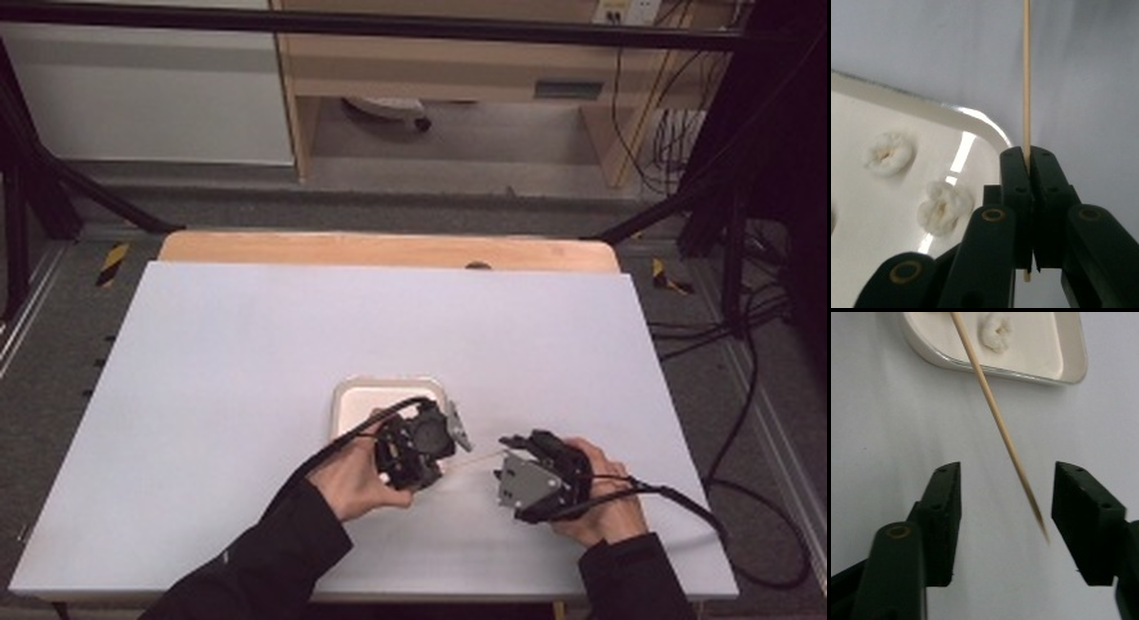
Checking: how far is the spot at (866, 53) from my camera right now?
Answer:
The spot at (866, 53) sits about 162mm away.
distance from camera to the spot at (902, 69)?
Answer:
Approximately 158mm.
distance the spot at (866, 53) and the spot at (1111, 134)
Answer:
Estimated: 143mm.
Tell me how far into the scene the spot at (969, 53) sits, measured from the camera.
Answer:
I'd say 155mm.
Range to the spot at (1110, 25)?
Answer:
Somewhere near 147mm.
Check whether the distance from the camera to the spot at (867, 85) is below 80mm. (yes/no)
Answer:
No.
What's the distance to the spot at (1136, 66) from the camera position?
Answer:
Around 144mm.
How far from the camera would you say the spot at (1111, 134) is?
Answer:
Somewhere near 142mm.
